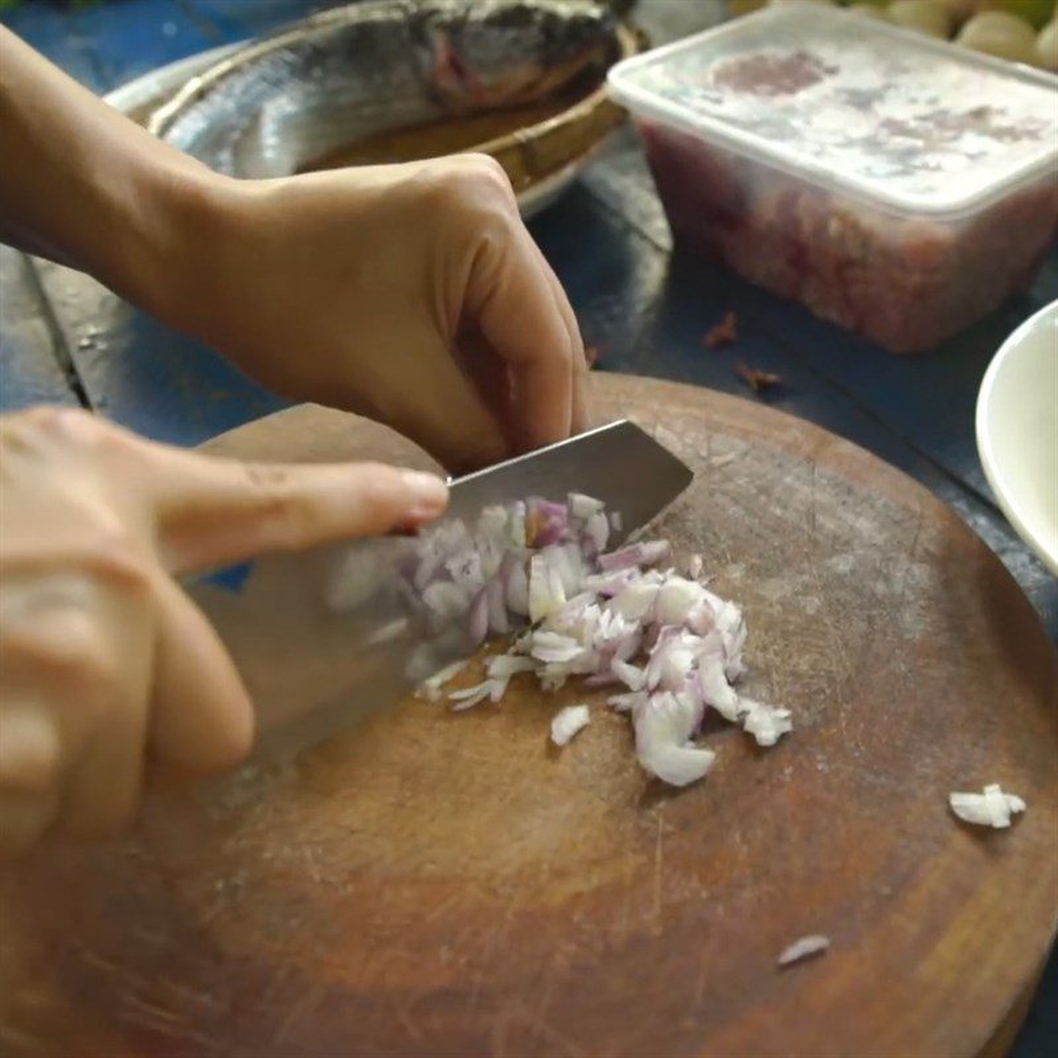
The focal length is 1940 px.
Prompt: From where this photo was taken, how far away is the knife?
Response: Approximately 48.9 cm

